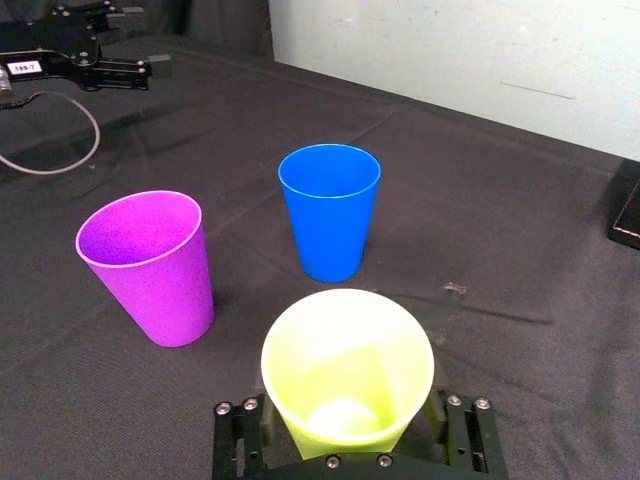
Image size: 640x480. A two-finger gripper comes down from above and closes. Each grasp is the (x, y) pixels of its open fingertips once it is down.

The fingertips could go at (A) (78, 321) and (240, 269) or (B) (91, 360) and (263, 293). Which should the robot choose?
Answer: A

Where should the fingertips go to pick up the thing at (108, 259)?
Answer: [[78, 294], [227, 238]]

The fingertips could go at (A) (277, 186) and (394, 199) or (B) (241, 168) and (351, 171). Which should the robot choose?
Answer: A

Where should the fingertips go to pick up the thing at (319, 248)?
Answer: [[267, 205], [392, 205]]

